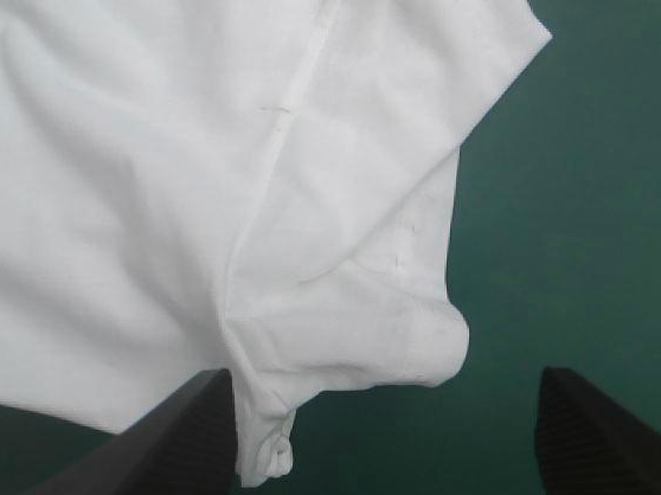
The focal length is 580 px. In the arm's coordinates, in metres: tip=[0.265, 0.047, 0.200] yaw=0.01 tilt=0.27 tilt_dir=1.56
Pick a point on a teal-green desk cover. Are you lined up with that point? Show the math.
Teal-green desk cover: at (602, 261)
Where the gripper would land: (376, 310)
Gap right in the picture ≈ 0.093 m
Gap up in the picture ≈ 0.020 m
Picture right, in the arm's axes = (cos(yaw), sin(yaw)) = (cos(0.01), sin(0.01)) = (1.000, 0.010)
Picture up, in the arm's axes = (-sin(yaw), cos(yaw)) = (-0.010, 1.000)
Move = gap right · picture right + gap up · picture up = 0.093 · (1.000, 0.010) + 0.020 · (-0.010, 1.000) = (0.093, 0.021) m
Target = tip + move = (0.265, 0.047) + (0.093, 0.021) = (0.358, 0.068) m
Distance to move = √(0.093² + 0.021²) = 0.095 m
Lined up (within 0.02 m)? 0.095 ≥ 0.02, so no
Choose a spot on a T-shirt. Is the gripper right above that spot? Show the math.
T-shirt: at (228, 171)
Where the gripper would land: (376, 310)
Gap right in the picture ≈ -0.057 m
Gap up in the picture ≈ 0.054 m
Picture right, in the arm's axes = (cos(yaw), sin(yaw)) = (cos(0.01), sin(0.01)) = (1.000, 0.010)
Picture up, in the arm's axes = (-sin(yaw), cos(yaw)) = (-0.010, 1.000)
Move = gap right · picture right + gap up · picture up = -0.057 · (1.000, 0.010) + 0.054 · (-0.010, 1.000) = (-0.058, 0.053) m
Target = tip + move = (0.265, 0.047) + (-0.058, 0.053) = (0.207, 0.100) m
Distance to move = √((-0.058)² + 0.053²) = 0.079 m
Lined up (within 0.02 m)? 0.079 ≥ 0.02, so no
